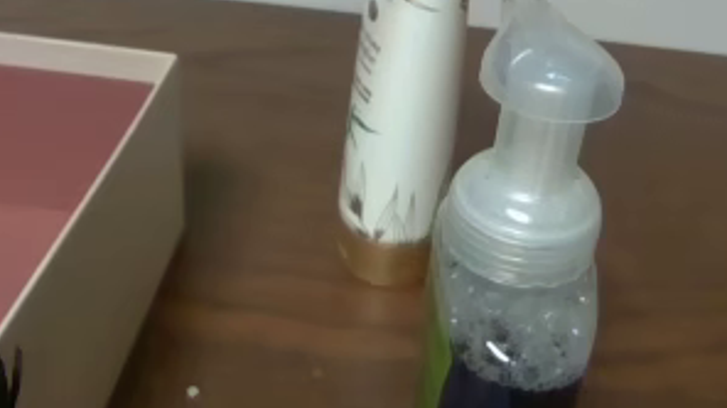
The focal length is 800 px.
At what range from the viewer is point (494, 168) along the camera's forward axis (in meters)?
0.21

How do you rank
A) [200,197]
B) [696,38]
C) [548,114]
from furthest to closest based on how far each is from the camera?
[696,38] > [200,197] > [548,114]

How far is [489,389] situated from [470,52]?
0.40 m

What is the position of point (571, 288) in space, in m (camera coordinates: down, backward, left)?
(0.021, -0.205, -0.054)

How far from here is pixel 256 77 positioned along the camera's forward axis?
0.52 meters

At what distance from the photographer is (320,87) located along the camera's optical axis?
51.5 centimetres

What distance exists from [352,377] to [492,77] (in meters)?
0.17

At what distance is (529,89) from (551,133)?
0.041 feet

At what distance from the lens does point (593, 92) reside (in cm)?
18.5

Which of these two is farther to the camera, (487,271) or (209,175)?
(209,175)

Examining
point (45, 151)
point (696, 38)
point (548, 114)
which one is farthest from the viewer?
point (696, 38)

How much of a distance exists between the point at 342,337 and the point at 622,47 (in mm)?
379

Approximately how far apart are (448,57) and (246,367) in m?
0.14

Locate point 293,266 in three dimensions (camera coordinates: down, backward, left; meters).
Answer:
(0.028, -0.374, 0.031)

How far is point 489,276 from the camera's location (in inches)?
8.05

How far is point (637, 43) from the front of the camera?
2.005ft

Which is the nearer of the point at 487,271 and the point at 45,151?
the point at 487,271

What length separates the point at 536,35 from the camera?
0.637ft

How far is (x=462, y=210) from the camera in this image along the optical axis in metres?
0.21

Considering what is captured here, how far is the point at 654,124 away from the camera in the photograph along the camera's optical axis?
50.7cm

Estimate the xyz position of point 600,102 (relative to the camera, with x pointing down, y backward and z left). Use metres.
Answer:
(-0.024, -0.187, -0.057)

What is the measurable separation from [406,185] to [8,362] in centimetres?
17.0
